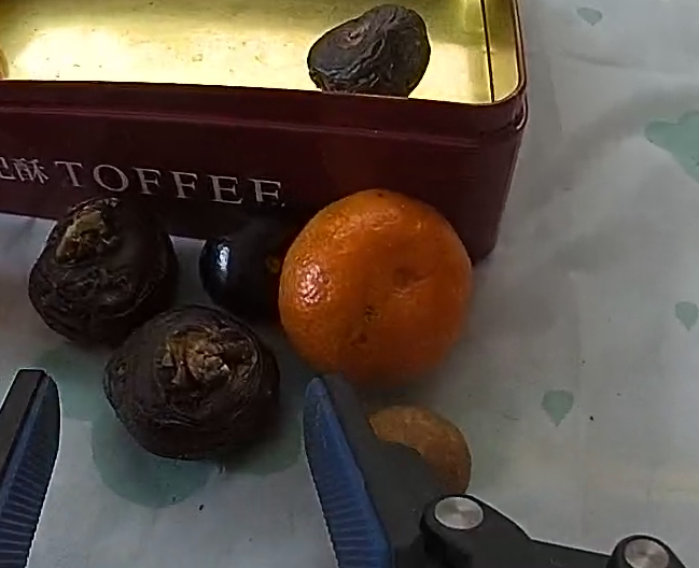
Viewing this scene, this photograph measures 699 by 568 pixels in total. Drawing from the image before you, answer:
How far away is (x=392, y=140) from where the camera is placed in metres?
0.14

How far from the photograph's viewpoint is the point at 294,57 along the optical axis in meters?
0.22

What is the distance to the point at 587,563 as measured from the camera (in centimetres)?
8.2

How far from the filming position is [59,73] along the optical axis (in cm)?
21.9

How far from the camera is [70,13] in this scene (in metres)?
0.24

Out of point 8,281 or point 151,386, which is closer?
point 151,386

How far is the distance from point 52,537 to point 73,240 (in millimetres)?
68

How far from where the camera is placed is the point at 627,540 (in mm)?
81

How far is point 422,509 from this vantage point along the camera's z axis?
0.281 ft

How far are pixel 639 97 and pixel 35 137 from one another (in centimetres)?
19.7

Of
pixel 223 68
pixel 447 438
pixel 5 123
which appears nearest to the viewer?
pixel 447 438

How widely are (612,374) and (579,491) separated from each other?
3.1cm

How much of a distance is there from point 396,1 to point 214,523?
0.20 m

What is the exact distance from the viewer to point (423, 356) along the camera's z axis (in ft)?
0.44

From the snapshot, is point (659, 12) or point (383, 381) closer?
point (383, 381)

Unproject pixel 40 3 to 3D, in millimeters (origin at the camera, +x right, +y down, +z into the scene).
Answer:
(-133, -125, 251)

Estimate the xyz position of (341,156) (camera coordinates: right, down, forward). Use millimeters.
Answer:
(-1, -27, 142)

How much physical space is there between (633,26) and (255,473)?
22.4cm

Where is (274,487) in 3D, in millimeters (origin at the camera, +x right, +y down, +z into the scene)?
(-14, 43, 136)

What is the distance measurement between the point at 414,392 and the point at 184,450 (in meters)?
0.05

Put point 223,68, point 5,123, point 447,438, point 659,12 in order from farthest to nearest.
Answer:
point 659,12, point 223,68, point 5,123, point 447,438

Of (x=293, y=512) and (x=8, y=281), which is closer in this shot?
(x=293, y=512)

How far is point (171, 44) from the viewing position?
0.23m
